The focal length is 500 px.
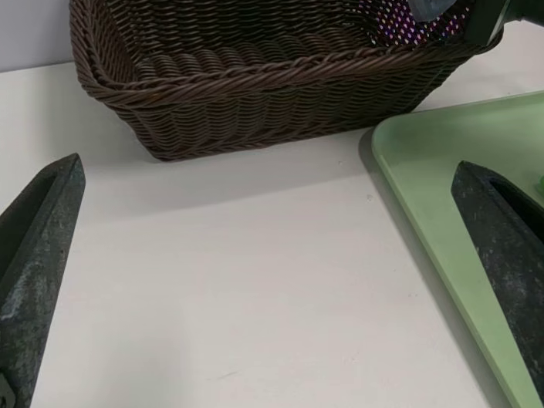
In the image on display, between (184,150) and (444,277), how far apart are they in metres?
0.206

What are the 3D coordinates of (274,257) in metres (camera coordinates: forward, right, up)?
(0.343, 0.001, -0.037)

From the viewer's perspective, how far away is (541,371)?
9.4cm

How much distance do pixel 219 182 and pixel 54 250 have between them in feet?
0.943

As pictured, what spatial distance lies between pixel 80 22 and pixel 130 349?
0.227 metres

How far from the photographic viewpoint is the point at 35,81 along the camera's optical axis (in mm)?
458

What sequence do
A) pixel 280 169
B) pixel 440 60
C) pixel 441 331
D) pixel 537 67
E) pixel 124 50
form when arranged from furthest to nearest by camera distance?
pixel 537 67 > pixel 124 50 > pixel 280 169 > pixel 440 60 > pixel 441 331

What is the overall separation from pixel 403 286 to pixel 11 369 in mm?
287

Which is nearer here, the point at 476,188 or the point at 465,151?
the point at 476,188

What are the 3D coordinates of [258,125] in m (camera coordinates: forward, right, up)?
(0.380, -0.011, 0.060)

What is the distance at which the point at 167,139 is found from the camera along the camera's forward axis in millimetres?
362

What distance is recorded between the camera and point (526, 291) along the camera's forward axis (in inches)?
3.84

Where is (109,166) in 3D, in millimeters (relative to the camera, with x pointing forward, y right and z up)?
(391, -132, 31)

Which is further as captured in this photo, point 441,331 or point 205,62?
point 205,62

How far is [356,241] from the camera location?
0.353m

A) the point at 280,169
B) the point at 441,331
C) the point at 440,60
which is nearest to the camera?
the point at 441,331

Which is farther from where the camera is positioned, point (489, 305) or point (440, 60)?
point (440, 60)

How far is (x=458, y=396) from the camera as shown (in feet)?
0.948

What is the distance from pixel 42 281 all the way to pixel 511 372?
11.24 inches

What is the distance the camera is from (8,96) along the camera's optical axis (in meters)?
0.444

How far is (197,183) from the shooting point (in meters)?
0.382

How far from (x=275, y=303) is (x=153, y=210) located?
11.7 centimetres

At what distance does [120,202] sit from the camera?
0.369 m
